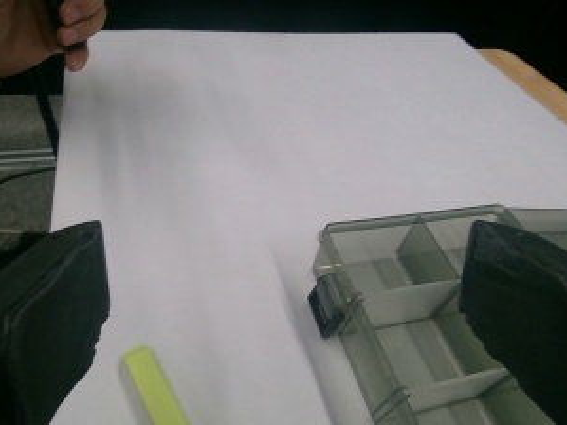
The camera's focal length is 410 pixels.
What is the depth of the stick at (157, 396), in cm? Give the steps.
True span ≈ 1.5 cm
Edge pixels: (142, 403), (171, 390)
Span in the image = √((171 − 142)² + (403 − 390)²) = 32 px
Distance = focal length × true span ÷ span in the image = 410 × 1.5 ÷ 32 = 19.2 cm
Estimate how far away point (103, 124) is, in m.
0.341
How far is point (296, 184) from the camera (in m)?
0.320
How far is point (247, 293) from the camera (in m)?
0.250
